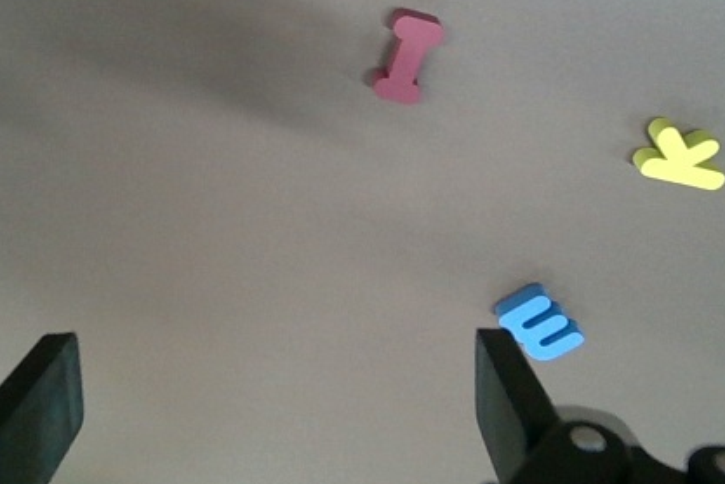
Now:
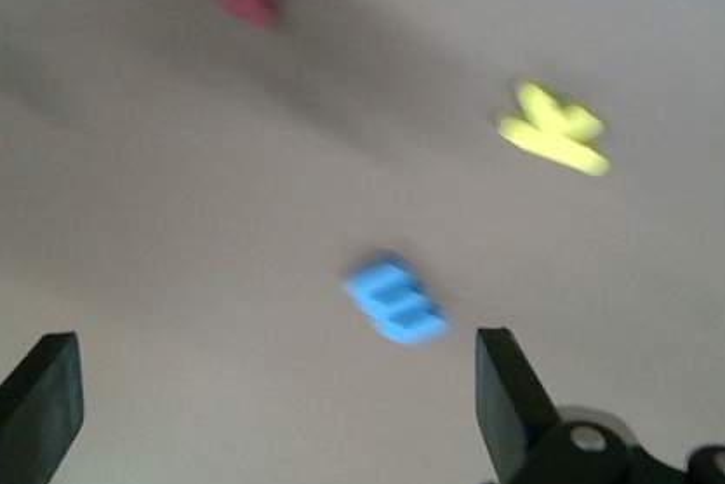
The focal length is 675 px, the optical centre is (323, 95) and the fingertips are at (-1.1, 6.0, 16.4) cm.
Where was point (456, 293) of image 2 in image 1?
[593, 307]
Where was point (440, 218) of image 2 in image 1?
[574, 246]
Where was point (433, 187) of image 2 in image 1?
[566, 221]
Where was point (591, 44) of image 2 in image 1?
[711, 76]
